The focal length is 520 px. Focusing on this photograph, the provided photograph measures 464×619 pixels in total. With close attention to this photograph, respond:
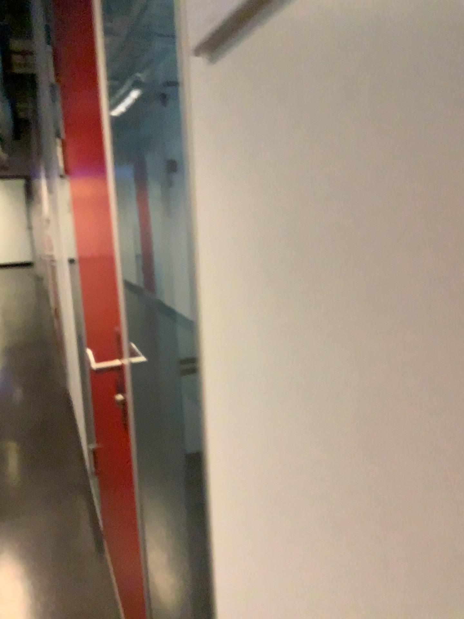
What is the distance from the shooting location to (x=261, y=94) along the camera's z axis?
35cm

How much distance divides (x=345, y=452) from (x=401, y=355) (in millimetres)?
86

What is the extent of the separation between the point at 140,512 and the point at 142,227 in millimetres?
589

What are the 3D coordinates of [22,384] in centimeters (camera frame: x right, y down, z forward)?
(-164, 64, 409)

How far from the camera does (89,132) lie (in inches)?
41.6

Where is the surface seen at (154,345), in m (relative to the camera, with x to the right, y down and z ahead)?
(-0.14, 0.08, 0.97)

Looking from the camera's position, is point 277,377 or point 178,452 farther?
point 178,452

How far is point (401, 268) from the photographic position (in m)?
0.23

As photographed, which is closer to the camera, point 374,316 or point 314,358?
point 374,316

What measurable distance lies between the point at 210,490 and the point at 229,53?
394 mm

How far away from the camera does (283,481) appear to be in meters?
0.38

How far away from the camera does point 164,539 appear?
3.46 feet

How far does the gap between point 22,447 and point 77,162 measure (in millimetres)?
2471

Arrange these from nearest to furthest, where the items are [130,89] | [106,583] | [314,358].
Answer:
[314,358] → [130,89] → [106,583]

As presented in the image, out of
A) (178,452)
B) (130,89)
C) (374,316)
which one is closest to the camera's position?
(374,316)

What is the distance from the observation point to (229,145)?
0.42 meters

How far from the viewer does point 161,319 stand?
0.94m

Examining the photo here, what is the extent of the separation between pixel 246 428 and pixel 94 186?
2.66ft

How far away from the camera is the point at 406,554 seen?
249 millimetres

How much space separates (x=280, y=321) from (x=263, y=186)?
10 cm

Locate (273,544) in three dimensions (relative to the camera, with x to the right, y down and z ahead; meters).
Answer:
(0.03, 0.18, 0.40)

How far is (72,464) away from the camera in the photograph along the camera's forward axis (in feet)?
9.44

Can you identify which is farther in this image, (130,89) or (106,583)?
(106,583)
